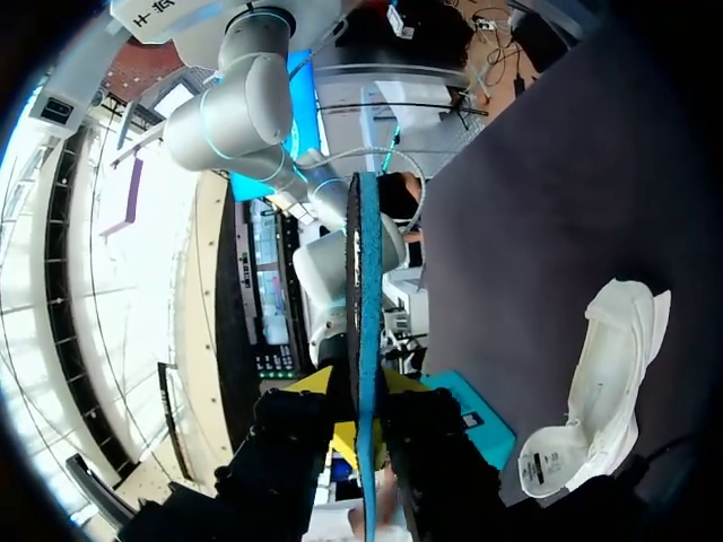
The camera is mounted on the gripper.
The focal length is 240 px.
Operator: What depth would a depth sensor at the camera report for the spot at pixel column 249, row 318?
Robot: Approximately 6.22m.
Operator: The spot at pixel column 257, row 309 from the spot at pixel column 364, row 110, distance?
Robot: Approximately 5.77m.
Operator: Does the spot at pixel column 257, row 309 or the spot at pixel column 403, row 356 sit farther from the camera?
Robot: The spot at pixel column 257, row 309.
